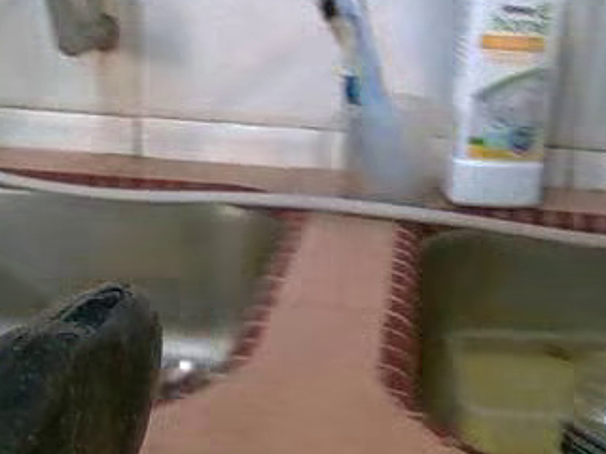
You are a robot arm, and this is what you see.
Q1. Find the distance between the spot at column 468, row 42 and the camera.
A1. Somewhere near 55.9 centimeters.

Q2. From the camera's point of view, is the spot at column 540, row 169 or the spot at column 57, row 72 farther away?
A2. The spot at column 57, row 72 is the farther one.

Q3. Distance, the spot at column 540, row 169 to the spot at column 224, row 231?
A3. About 25.3 centimeters, straight-line.

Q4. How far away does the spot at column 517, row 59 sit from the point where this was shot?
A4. About 55.3 centimeters from the camera.

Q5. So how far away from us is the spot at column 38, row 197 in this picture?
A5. It's roughly 63.4 centimeters from the lens.

